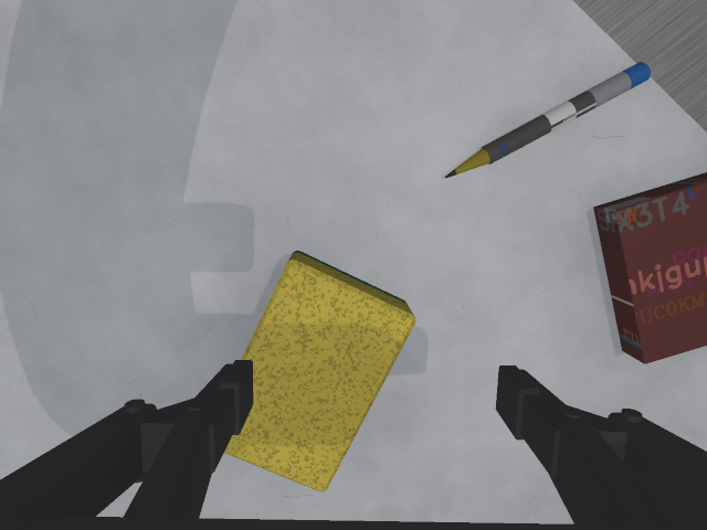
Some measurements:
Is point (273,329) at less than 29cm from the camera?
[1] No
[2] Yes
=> 2
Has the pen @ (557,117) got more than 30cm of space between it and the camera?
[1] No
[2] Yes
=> 1
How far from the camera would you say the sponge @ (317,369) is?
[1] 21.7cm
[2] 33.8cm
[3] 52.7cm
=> 1
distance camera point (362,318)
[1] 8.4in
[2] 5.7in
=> 1
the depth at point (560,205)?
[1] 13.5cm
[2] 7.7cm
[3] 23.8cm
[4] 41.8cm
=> 3
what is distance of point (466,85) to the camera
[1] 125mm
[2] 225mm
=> 2
